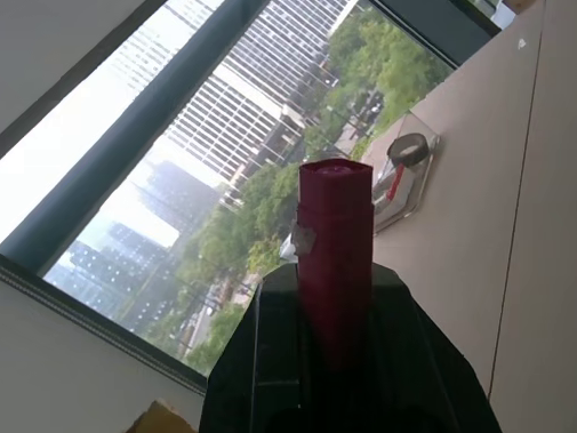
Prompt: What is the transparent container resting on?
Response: The pale, flat surface.

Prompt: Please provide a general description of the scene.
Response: A dark gripper is positioned in front of a dark reddish, cylindrical object, above a pale surface beside a window. A transparent container with a few items inside rests on that surface. Tall buildings and green trees are visible outside through the glass, and the view is tilted.

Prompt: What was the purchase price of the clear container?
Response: The photo cannot show that.

Prompt: How far back from the lens is the surface at x=536, y=65? A rough figure will do.
Response: 44 cm

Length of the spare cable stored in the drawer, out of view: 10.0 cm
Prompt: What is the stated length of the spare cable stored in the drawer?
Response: 10.0 cm

